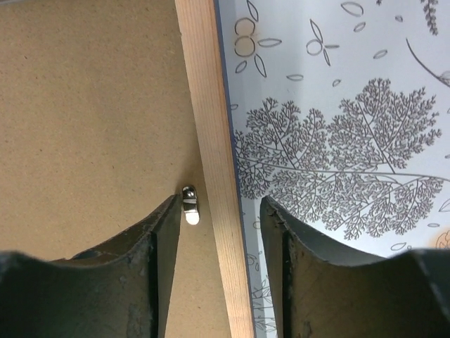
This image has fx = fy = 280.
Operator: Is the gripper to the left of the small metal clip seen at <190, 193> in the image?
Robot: no
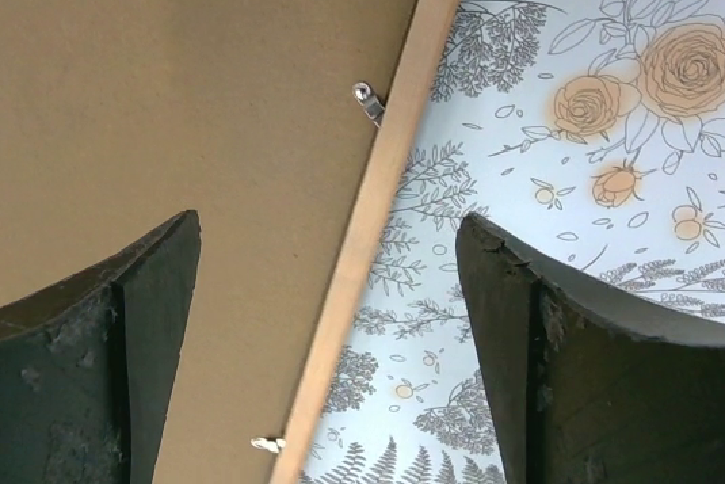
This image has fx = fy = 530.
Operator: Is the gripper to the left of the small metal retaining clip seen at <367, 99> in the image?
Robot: yes
